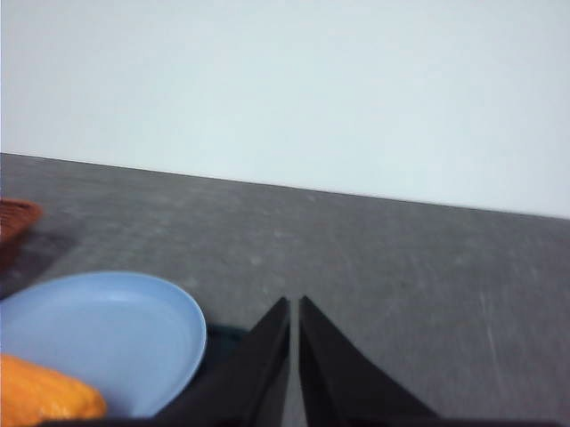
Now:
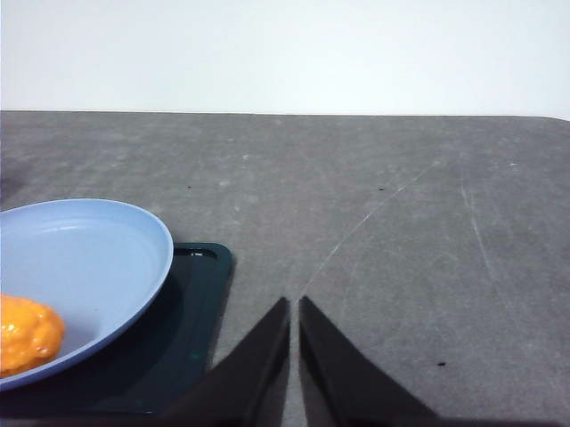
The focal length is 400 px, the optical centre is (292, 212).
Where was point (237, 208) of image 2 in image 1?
[265, 290]
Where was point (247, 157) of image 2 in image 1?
[279, 235]
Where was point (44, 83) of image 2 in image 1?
[105, 142]
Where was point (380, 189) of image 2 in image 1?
[402, 284]
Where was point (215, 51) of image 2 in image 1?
[260, 130]
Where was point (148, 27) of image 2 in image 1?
[204, 105]
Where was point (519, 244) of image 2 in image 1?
[532, 362]
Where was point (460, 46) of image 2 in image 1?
[490, 148]
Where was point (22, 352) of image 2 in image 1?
out of view
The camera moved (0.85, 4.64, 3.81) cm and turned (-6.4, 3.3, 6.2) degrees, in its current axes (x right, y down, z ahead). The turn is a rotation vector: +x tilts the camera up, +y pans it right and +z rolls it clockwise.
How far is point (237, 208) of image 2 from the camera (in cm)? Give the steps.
Same point in image 1: (265, 290)
Lens distortion: small
Corrected for the turn = (265, 290) rotated by (6.4, -3.3, -6.2) degrees = (248, 248)
Shift in y = 248 - 208 = 40 px
Pixels from centre = 248 - 212 = 36 px
Depth = (focal length × move down - pixels from centre × move ahead) / shift = (400 × 4.64 - 36 × 3.81) / 40 = (1856 - 137.16) / 40 = 1718.84 / 40 = 43.0 cm
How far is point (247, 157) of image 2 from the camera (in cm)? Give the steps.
Same point in image 1: (279, 235)
Lens distortion: small
Corrected for the turn = (279, 235) rotated by (6.4, -3.3, -6.2) degrees = (256, 193)
Shift in y = 193 - 157 = 36 px
Pixels from centre = 193 - 212 = -19 px
Depth = (focal length × move down - pixels from centre × move ahead) / shift = (400 × 4.64 - (-19) × 3.81) / 36 = (1856 - (-72.39)) / 36 = 1928.39 / 36 = 53.6 cm
